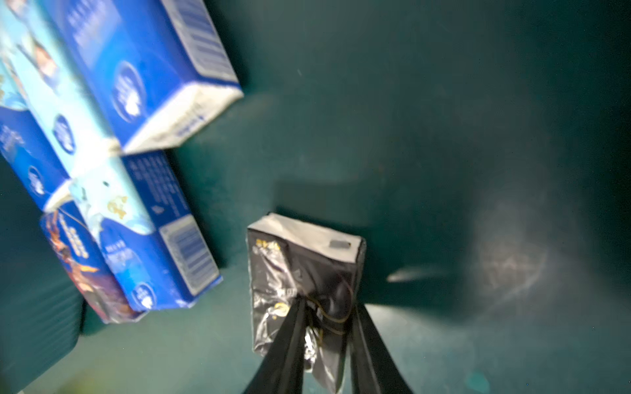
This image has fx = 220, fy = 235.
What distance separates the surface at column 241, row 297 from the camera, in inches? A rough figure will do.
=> 5 in.
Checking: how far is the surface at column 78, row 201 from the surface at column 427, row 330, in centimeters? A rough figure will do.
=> 18 cm
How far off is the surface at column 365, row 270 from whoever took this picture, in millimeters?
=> 96 mm or so.
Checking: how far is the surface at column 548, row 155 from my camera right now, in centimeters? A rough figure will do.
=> I'd say 6 cm.
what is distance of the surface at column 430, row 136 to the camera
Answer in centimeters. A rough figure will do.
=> Roughly 7 cm from the viewpoint.
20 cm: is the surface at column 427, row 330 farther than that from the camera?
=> No
